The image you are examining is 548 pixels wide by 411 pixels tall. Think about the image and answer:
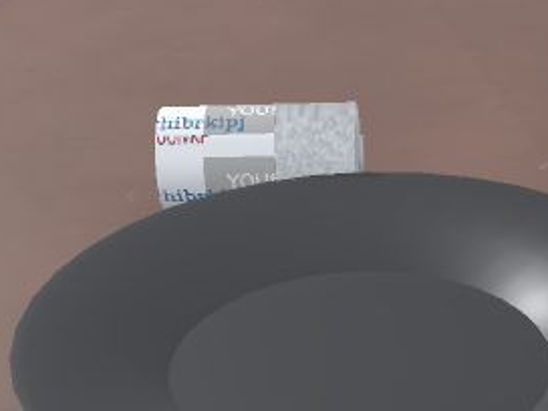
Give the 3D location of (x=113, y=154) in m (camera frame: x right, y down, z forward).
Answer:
(-0.044, -0.014, 0.515)

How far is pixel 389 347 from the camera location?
40.5 centimetres

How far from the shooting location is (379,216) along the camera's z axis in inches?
17.59

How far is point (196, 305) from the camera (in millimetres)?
424

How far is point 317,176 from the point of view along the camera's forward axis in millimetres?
461

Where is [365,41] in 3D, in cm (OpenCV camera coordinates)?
(2.8, -5.0, 57.8)

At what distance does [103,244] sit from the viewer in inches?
17.13

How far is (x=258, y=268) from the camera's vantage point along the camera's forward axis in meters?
0.436

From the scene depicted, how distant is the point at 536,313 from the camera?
413mm

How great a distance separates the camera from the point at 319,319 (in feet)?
1.372

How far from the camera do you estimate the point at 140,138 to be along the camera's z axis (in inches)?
20.60
